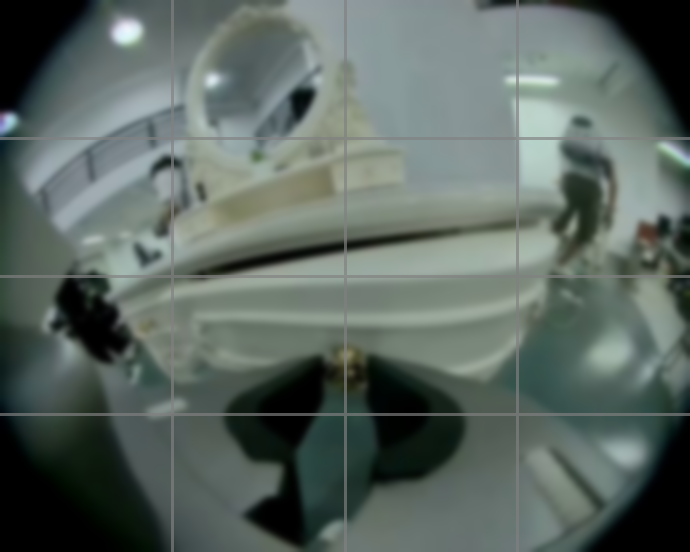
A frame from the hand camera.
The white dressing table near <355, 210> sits 102 mm from the camera.
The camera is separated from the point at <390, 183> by 349 mm.
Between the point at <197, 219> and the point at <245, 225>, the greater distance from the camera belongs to the point at <197, 219>.
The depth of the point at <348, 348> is 103 mm.
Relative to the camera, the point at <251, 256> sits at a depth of 133 mm.
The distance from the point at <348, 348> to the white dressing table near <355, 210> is 91 mm.
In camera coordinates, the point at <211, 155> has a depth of 379 mm.
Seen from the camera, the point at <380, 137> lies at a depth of 394 mm.
